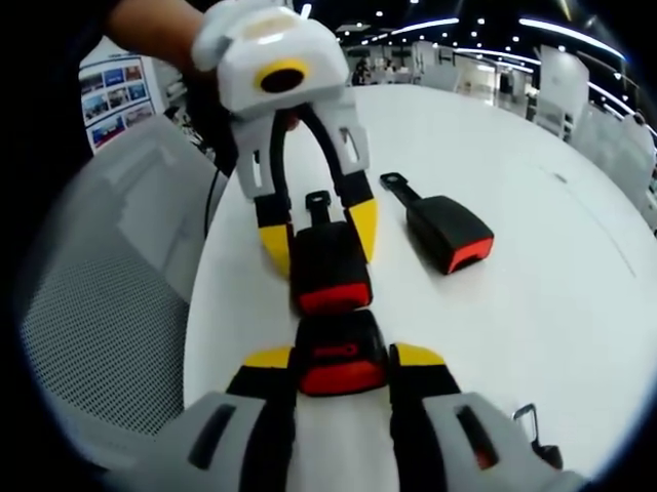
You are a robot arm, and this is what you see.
- pixel column 248, row 141 camera depth: 13.1 centimetres.
- nearer of pixel column 267, row 367 and pixel column 445, row 190: Pixel column 267, row 367.
- deeper object, pixel column 334, row 152 vs pixel column 227, row 189: Pixel column 227, row 189.
- closer to viewer pixel column 305, row 176 vs pixel column 443, row 131: Pixel column 305, row 176.
- Euclidean distance pixel column 267, row 367 to pixel column 248, row 141: 14.1 centimetres.
